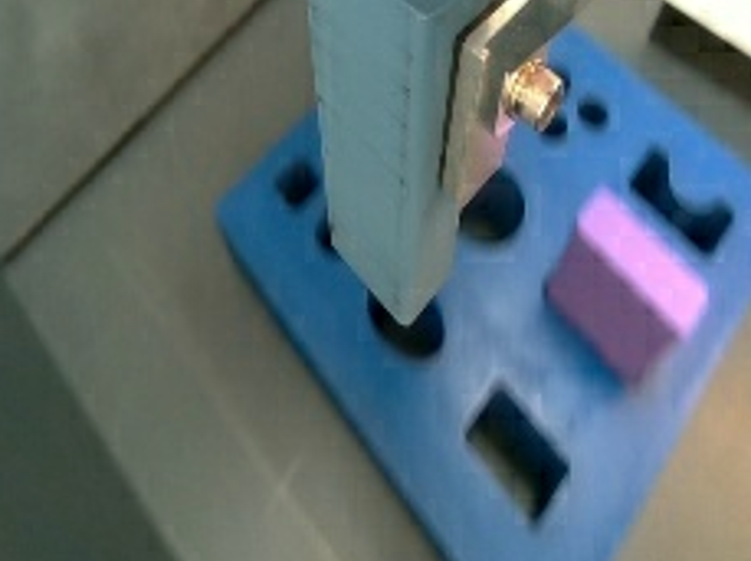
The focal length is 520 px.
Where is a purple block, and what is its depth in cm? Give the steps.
Location: (614, 280)
Edge pixels: (578, 328), (664, 242)
Size in the image = sqrt((664 - 578)^2 + (328 - 242)^2) = 122 px
True size ≈ 5.1 cm
Depth = focal length * true size / size in the image = 520 * 5.1 / 122 = 21.7 cm
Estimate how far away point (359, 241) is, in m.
0.181
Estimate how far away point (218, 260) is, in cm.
33.1
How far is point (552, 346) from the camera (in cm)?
25.1
